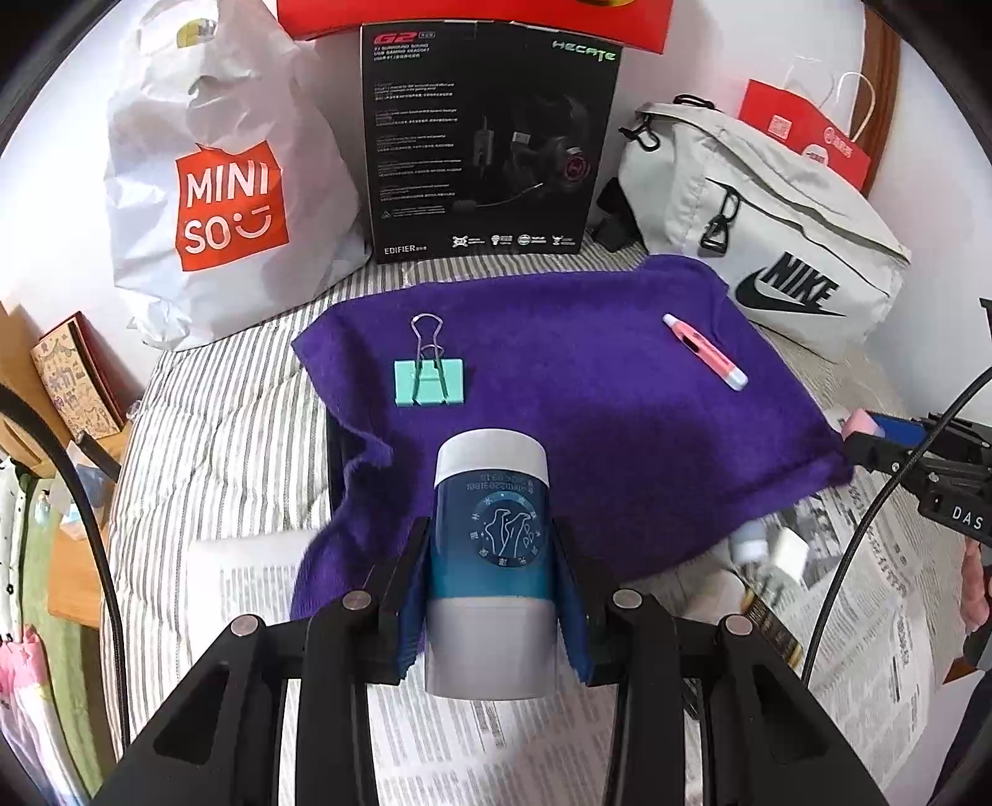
- distance camera to the black Edifier headset box: 230 millimeters
- the purple towel depth (from camera): 218 millimeters
- the teal-blue label breadth: 31 millimeters
